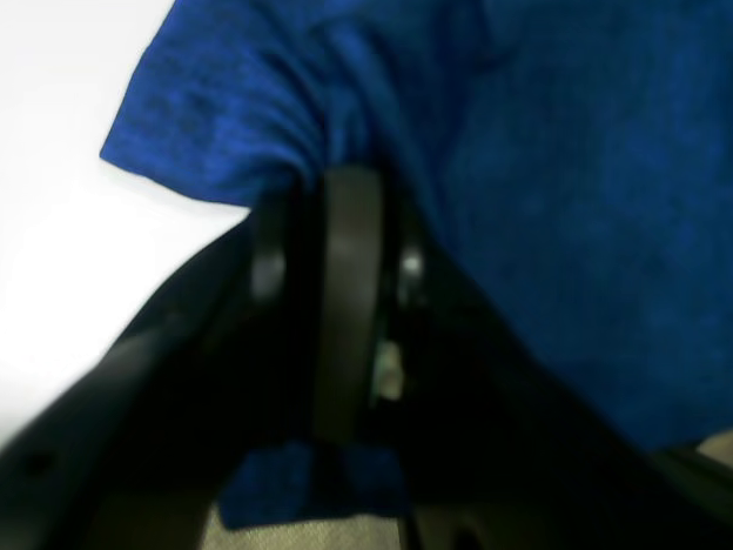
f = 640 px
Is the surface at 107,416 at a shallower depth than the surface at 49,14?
yes
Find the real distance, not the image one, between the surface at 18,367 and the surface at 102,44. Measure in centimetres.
6.3
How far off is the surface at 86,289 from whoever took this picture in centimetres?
12.0
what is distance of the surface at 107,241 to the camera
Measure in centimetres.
12.0
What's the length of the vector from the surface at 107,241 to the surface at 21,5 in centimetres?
4.6
